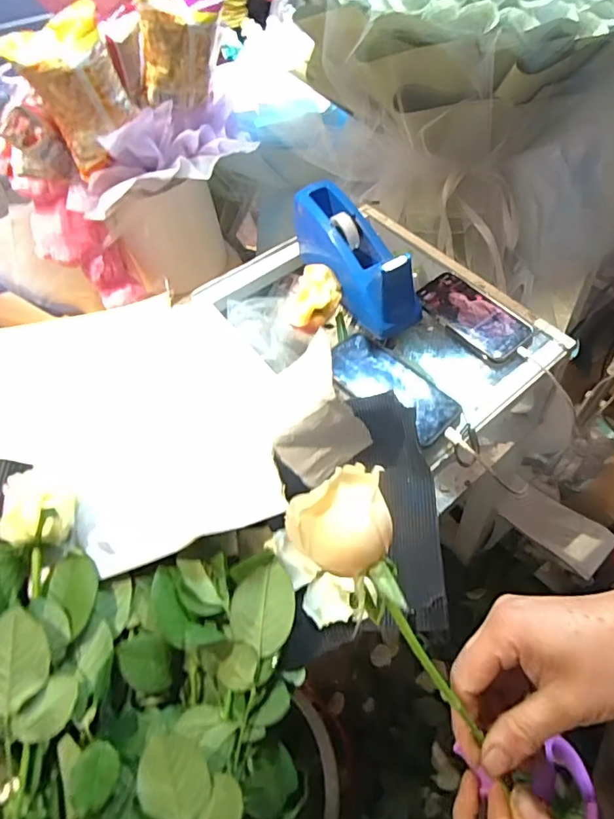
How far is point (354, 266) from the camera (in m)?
0.603
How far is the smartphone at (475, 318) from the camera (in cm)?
62.0
